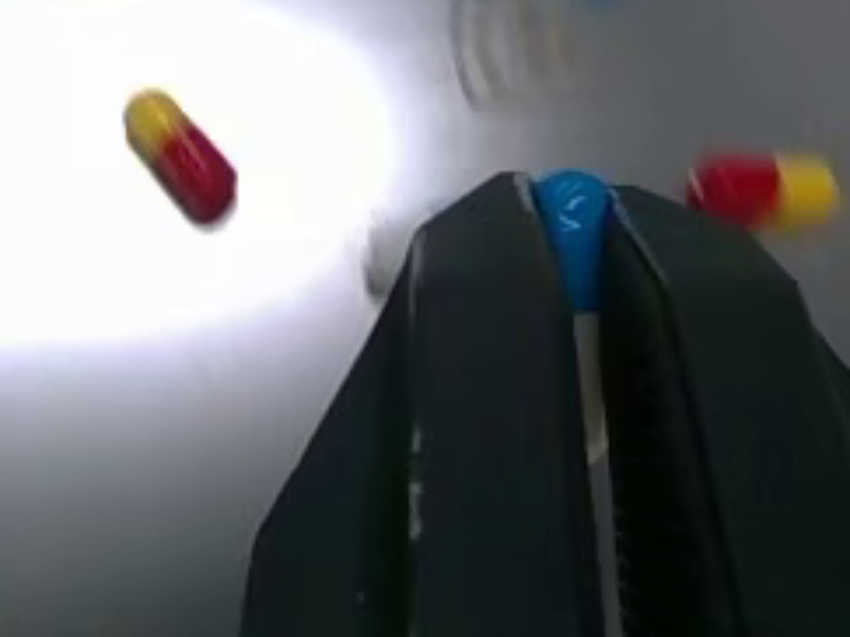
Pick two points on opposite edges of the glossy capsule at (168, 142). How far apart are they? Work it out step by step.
Actual size ≈ 1.9 cm
Endpoints: (131, 98), (225, 211)
Size in the image = √((225 - 131)² + (211 - 98)²) = 147 px
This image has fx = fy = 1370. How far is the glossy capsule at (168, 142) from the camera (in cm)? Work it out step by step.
Distance from the camera = focal length · actual size / size in the image = 1370 · 1.9 / 147 = 17.7 cm
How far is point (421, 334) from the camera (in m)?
0.077
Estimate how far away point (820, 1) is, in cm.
20.7
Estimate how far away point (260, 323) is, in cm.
17.0
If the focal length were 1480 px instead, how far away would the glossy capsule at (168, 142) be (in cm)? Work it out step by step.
Distance from the camera = focal length · actual size / size in the image = 1480 · 1.9 / 147 = 19.1 cm
